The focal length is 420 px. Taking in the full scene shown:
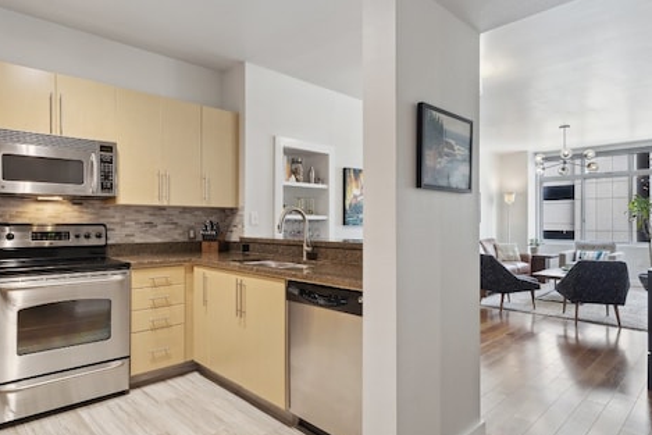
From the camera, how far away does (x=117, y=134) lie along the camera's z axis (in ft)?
10.2

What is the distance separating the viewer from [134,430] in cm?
232

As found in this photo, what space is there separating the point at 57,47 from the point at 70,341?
6.97 ft

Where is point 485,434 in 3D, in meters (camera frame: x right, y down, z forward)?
(0.88, 1.20, 2.27)

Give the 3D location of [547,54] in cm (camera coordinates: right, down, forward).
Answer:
(191, -140, 366)

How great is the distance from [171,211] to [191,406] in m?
1.75

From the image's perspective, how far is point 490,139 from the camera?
7449mm

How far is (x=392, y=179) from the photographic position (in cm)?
174

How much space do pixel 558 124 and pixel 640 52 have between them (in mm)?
2776

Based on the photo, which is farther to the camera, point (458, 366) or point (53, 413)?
point (53, 413)

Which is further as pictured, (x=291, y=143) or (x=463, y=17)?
(x=291, y=143)

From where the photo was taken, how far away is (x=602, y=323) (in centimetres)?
471

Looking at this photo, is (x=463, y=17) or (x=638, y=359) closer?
(x=463, y=17)

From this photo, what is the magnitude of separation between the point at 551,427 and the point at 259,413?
5.58ft

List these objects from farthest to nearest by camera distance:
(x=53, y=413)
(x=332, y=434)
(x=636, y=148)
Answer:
(x=636, y=148)
(x=53, y=413)
(x=332, y=434)

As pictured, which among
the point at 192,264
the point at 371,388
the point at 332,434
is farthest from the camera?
the point at 192,264

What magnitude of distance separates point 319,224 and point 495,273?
234cm

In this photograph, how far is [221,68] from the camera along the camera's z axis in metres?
4.00

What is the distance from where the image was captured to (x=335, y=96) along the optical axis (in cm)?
461

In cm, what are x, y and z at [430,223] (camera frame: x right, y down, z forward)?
(47, 3, 191)

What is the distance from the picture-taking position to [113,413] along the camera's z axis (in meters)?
2.53

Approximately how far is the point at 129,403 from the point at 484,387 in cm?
241

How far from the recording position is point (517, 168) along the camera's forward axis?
898 cm
